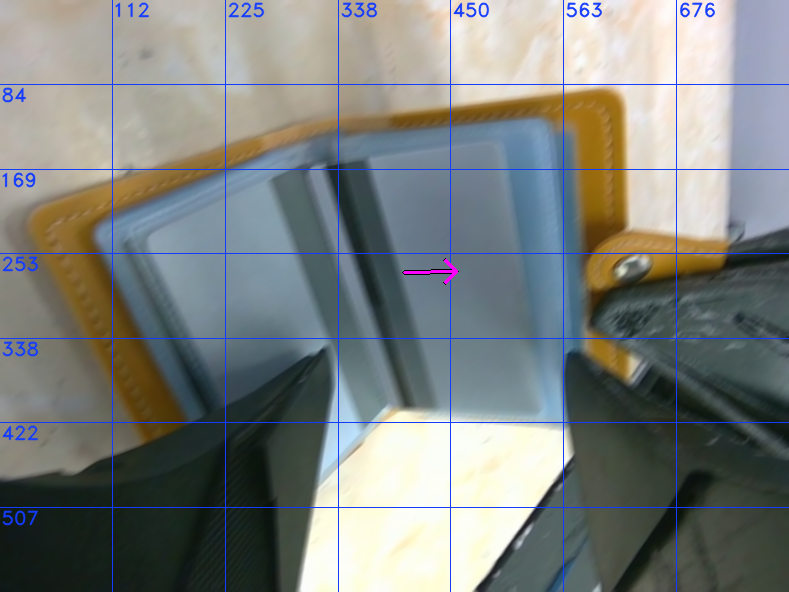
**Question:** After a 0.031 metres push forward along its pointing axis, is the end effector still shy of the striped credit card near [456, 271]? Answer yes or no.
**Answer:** No.

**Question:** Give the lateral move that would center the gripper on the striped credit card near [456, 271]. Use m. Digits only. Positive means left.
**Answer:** -0.003

